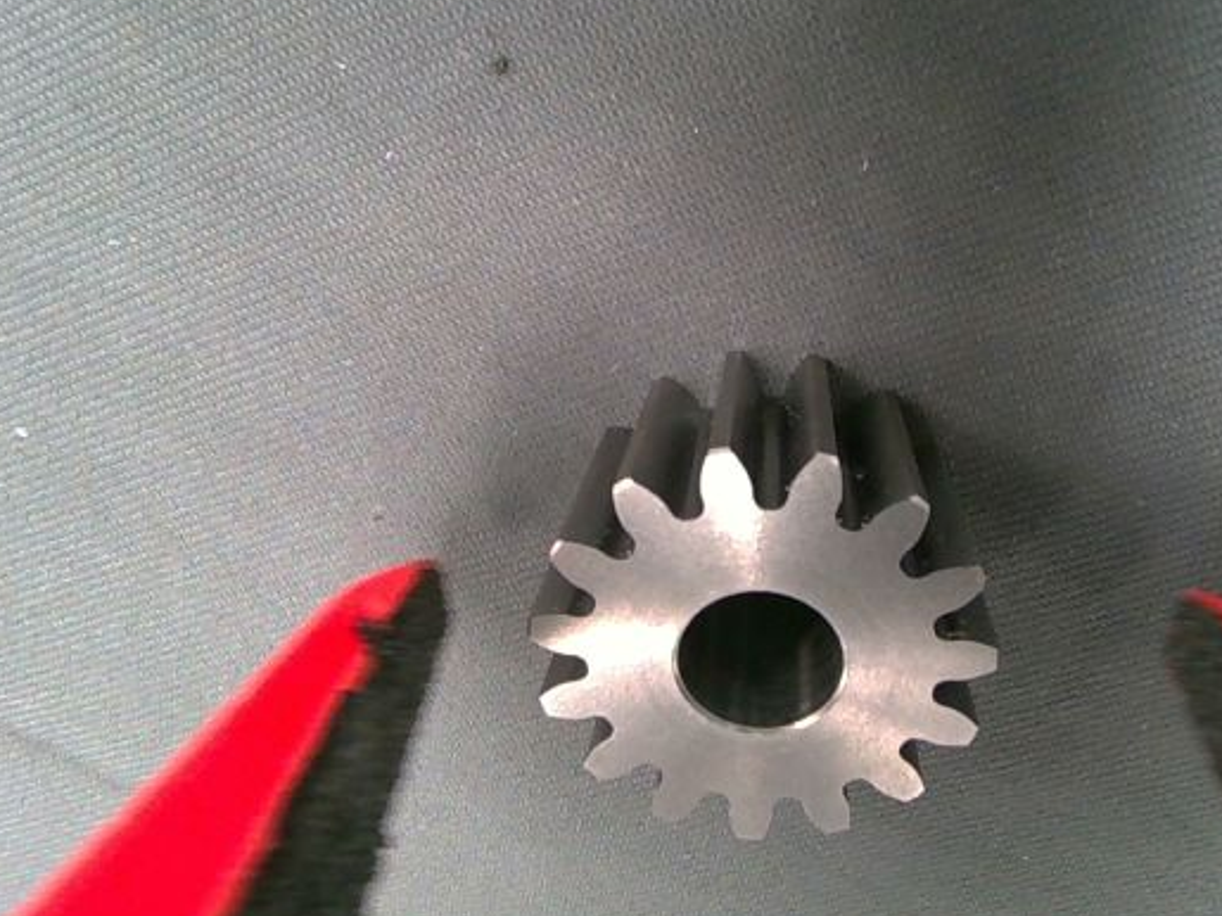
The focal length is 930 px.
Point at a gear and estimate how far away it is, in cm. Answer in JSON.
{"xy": [769, 528], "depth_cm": 7.5}
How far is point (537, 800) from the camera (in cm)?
12.0
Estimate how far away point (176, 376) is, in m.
0.101
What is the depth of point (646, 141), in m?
0.089
